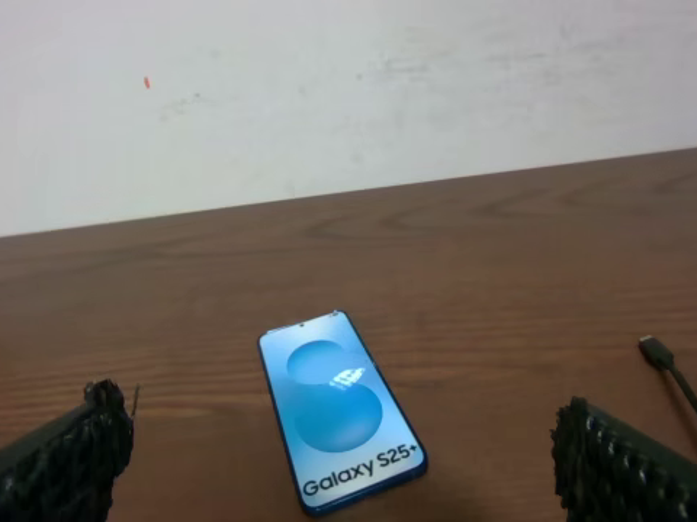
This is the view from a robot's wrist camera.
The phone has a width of 73 mm.
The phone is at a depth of 271 mm.
